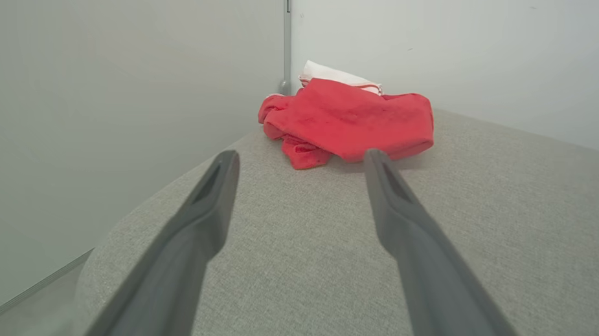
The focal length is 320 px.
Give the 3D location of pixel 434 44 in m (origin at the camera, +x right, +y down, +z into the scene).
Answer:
(0.296, -0.272, 0.654)

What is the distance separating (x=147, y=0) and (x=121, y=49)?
3.70 inches

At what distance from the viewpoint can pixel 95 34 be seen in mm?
465

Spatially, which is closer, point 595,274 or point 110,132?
point 595,274

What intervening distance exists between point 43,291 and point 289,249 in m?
0.544

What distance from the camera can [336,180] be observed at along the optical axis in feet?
1.084

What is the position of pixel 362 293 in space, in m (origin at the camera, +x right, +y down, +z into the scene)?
(0.046, 0.092, 0.239)

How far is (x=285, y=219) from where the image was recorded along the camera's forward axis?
29.6 centimetres

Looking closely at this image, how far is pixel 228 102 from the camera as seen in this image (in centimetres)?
76.0

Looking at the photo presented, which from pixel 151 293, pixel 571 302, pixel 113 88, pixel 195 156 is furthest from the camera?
pixel 195 156

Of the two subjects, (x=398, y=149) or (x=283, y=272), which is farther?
(x=398, y=149)

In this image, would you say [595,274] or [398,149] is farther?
[398,149]

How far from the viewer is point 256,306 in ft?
0.791

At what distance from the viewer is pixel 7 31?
37.7 centimetres

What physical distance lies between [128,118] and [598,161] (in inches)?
27.52

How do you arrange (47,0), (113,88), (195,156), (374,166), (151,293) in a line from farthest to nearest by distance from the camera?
(195,156) → (113,88) → (47,0) → (374,166) → (151,293)

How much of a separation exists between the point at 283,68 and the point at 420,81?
0.387 m

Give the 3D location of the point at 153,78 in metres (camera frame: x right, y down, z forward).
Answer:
(-0.268, -0.166, 0.576)

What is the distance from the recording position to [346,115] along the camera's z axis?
0.345 metres

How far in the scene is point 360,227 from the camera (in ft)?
0.925

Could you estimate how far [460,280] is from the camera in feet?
0.204

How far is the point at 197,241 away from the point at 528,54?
715 mm

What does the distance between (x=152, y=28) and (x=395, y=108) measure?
1.473 feet
